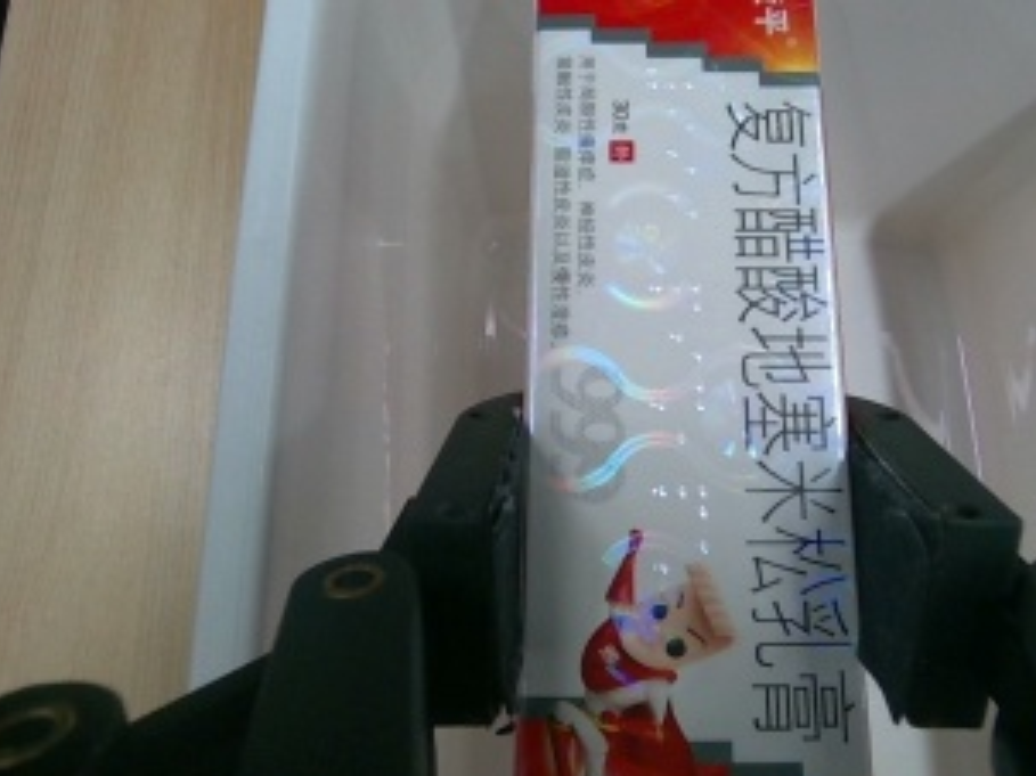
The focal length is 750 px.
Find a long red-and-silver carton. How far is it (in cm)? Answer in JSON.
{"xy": [685, 394], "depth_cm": 9.0}
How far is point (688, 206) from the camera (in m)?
0.095
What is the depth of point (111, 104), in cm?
23.3
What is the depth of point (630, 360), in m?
0.091
